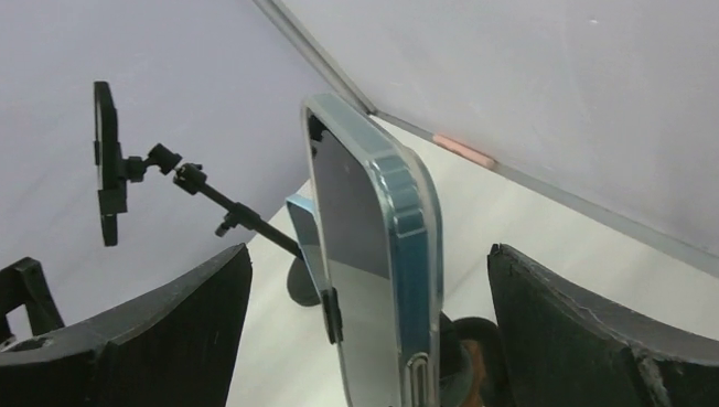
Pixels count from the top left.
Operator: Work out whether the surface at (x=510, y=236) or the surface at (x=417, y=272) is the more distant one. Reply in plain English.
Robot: The surface at (x=510, y=236) lies farther out.
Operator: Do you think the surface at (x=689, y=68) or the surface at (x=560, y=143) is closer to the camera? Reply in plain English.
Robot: It looks like the surface at (x=689, y=68) is nearer.
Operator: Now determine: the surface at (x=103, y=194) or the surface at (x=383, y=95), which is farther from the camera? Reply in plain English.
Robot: The surface at (x=383, y=95) is the more distant one.
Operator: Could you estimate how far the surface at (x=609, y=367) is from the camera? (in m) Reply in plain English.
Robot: About 0.072 meters.
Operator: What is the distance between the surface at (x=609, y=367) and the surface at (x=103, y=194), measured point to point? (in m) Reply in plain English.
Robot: About 0.449 meters.
